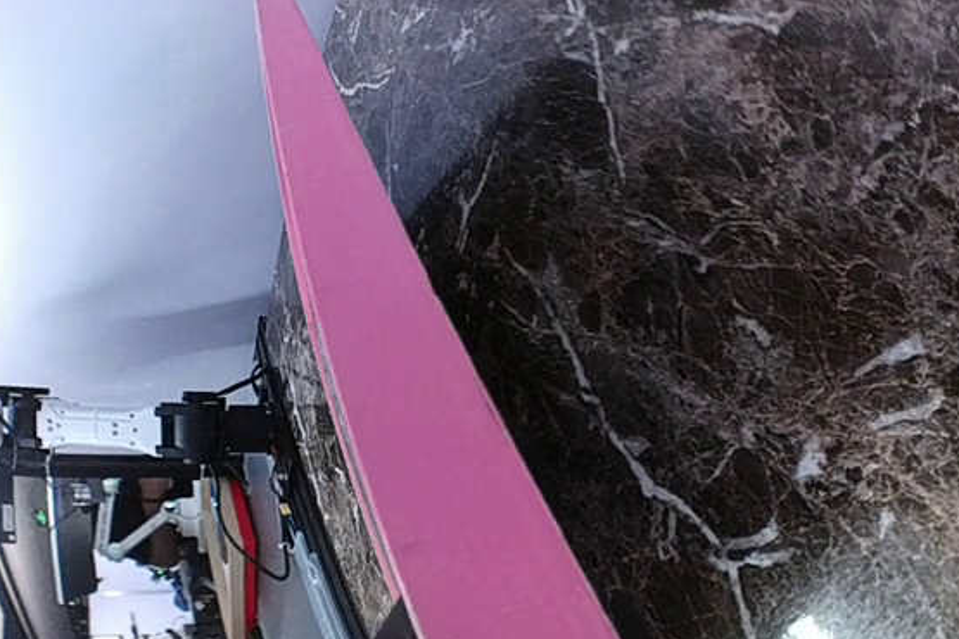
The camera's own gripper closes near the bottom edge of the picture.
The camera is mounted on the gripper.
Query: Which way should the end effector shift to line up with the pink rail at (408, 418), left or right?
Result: left
